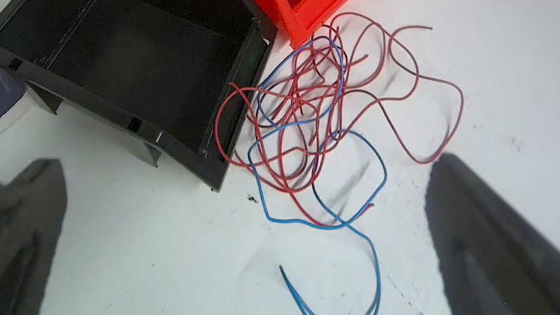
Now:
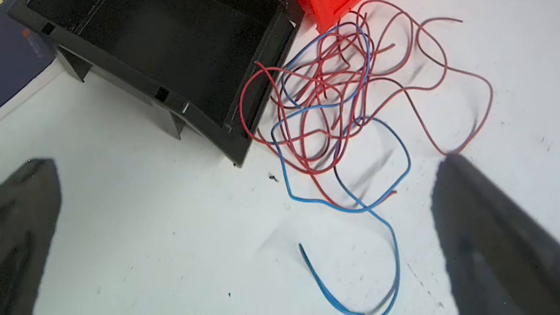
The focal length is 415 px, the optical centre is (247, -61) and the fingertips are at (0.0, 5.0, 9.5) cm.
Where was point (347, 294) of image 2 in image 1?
[330, 312]
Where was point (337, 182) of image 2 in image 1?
[315, 199]
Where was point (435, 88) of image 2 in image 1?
[408, 97]
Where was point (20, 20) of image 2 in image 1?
out of view
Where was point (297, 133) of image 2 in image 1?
[275, 152]
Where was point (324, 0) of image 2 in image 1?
[296, 17]
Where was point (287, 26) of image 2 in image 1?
[261, 44]
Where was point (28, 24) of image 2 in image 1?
out of view
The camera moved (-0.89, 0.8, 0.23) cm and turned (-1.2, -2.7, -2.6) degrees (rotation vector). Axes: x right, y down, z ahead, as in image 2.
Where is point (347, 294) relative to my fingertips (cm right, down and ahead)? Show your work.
In image 1: (330, 312)
Lens distortion: small
Corrected for the turn = (330, 312) rotated by (1.2, 2.7, 2.6) degrees = (332, 304)
Disparity in x = 332 - 347 = -15 px
Pixels from centre = 332 - 247 = 85 px
Depth = (focal length * move right - pixels from centre * move ahead) / disparity = (415 * (-0.89) - 85 * 0.23) / (-15) = (-369.35 - 19.55) / (-15) = -388.9 / (-15) = 25.9 cm
Right of the camera ~ 6.3 cm
Down from the camera ~ 20.7 cm
From the fingertips = (right, down, depth) - fingertips = (6.3, 20.7, 25.9) - (0.0, 5.0, 9.5) = (6.3, 15.7, 16.4) cm
Is that point where the fingertips would close? no
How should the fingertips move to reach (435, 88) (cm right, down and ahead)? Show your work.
In image 1: (408, 97)
Lens distortion: small
Corrected for the turn = (408, 97) rotated by (1.2, 2.7, 2.6) degrees = (422, 98)
Disparity in x = 422 - 435 = -13 px
Pixels from centre = 422 - 247 = 175 px
Depth = (focal length * move right - pixels from centre * move ahead) / disparity = (415 * (-0.89) - 175 * 0.23) / (-13) = (-369.35 - 40.25) / (-13) = -409.6 / (-13) = 31.5 cm
Right of the camera ~ 14.3 cm
Down from the camera ~ 10.6 cm
From the fingertips = (right, down, depth) - fingertips = (14.3, 10.6, 31.5) - (0.0, 5.0, 9.5) = (14.3, 5.6, 22.0) cm
Is that point where the fingertips would close? no
